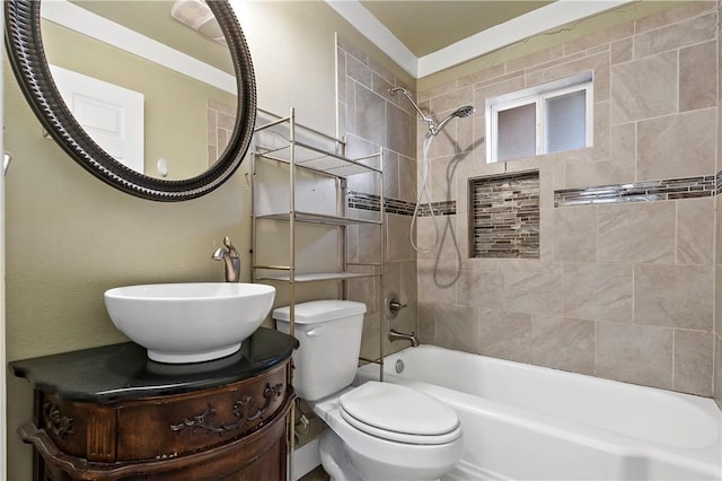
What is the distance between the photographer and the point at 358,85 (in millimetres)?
2135

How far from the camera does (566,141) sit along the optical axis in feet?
7.20

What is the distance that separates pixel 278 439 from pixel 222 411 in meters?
0.27

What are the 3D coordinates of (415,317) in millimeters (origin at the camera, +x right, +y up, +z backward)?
(396, -560, -2631)

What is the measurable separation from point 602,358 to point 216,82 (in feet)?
7.57

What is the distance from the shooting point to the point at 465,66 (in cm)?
245

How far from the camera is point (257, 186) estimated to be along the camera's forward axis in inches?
62.8

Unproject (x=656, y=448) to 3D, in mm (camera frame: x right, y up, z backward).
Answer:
(993, -700, -1222)

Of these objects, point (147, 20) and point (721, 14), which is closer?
point (147, 20)

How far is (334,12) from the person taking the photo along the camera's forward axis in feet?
6.53

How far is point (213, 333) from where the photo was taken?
0.88 meters

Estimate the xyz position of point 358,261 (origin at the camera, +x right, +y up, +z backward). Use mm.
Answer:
(-16, -121, -2107)

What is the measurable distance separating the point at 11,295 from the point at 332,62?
1.69 m

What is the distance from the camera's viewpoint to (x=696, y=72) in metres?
1.73

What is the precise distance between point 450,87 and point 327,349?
1945 mm

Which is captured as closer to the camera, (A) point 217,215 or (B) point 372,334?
(A) point 217,215

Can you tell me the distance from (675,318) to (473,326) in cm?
103

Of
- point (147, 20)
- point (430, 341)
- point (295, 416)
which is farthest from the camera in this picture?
point (430, 341)

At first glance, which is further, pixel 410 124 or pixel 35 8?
pixel 410 124

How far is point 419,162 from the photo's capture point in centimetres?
265

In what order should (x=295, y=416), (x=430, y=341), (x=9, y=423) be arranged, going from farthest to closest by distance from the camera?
(x=430, y=341) → (x=295, y=416) → (x=9, y=423)

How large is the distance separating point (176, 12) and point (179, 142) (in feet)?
1.51

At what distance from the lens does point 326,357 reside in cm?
160
